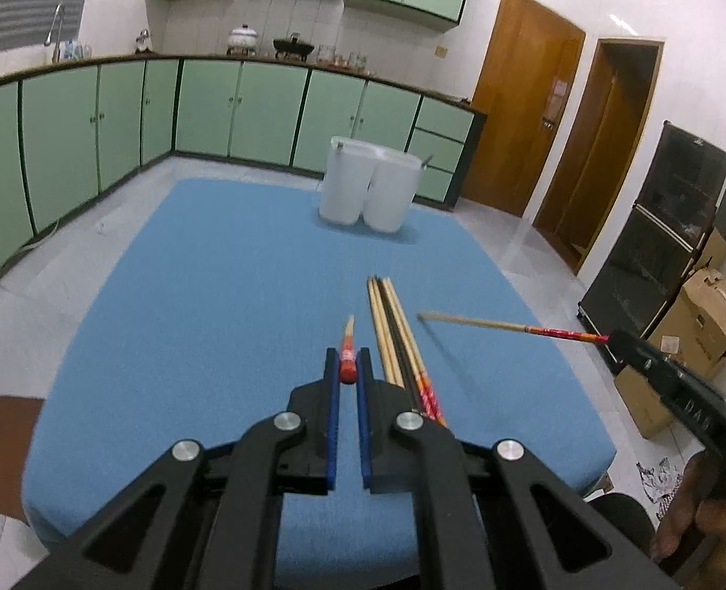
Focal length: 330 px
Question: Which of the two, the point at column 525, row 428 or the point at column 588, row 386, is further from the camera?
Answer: the point at column 588, row 386

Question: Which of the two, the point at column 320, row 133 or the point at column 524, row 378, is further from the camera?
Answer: the point at column 320, row 133

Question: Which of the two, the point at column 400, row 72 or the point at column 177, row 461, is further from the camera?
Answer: the point at column 400, row 72

